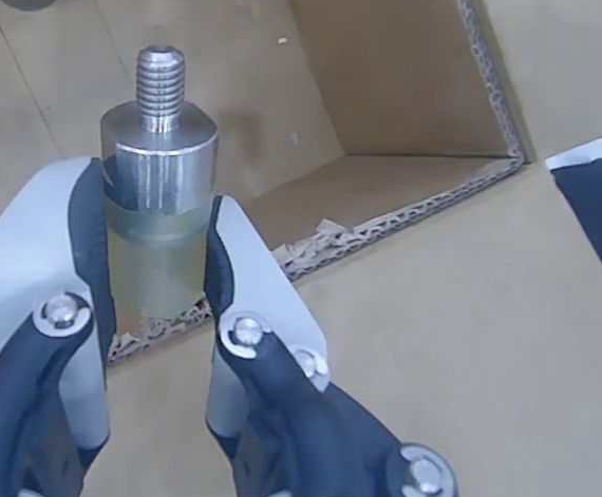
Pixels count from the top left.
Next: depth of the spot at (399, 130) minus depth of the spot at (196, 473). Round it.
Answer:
11 cm
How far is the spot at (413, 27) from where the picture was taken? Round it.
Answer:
22 cm
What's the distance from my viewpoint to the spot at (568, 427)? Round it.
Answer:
20 cm
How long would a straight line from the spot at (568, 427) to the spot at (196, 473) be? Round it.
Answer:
13 cm
